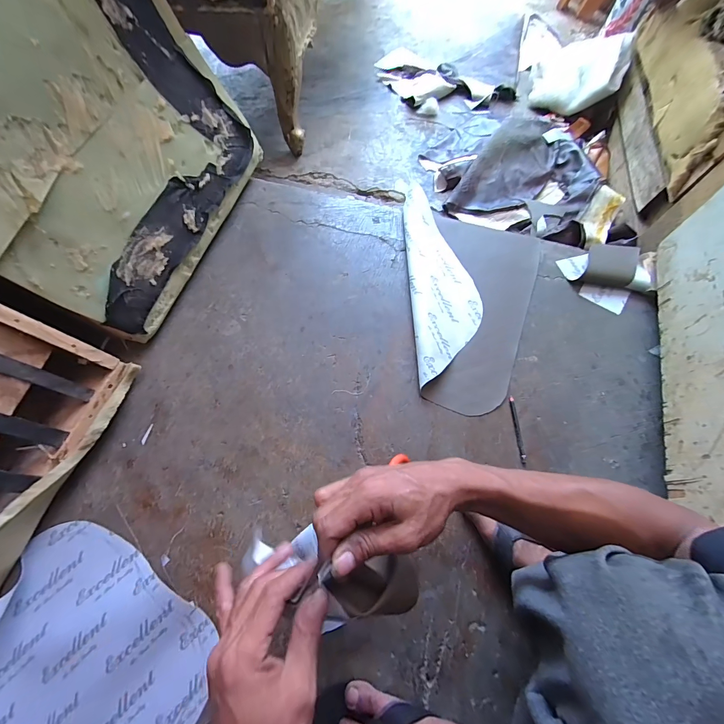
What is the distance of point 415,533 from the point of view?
0.867 feet

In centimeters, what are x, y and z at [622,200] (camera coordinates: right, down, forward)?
(65.9, -40.8, 84.1)

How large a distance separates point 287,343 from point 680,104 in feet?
3.325

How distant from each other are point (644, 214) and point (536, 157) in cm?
33.8

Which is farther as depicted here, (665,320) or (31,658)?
(665,320)

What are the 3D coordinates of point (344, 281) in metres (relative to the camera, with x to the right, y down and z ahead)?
(-0.039, -0.177, 0.730)

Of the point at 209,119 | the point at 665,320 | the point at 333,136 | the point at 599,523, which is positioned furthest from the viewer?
the point at 333,136

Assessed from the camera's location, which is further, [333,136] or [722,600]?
[333,136]

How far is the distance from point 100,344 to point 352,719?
0.745 metres

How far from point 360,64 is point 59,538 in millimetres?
1650

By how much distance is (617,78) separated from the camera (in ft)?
3.093

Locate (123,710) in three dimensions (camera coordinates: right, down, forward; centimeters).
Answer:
(-33.5, 48.9, 46.6)

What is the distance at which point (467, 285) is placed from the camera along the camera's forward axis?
2.339 feet

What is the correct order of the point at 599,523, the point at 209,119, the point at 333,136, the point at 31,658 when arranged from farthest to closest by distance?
1. the point at 333,136
2. the point at 209,119
3. the point at 31,658
4. the point at 599,523

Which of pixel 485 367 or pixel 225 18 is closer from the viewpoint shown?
pixel 485 367

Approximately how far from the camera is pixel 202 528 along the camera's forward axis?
549mm

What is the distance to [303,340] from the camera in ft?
2.230

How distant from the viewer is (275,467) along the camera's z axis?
58.7 centimetres

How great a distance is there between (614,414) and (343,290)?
1.902ft

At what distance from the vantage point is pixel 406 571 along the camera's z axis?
31.8 cm

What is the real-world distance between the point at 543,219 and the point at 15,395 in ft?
3.720

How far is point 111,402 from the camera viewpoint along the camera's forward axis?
605 millimetres

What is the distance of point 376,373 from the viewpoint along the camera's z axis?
0.651m
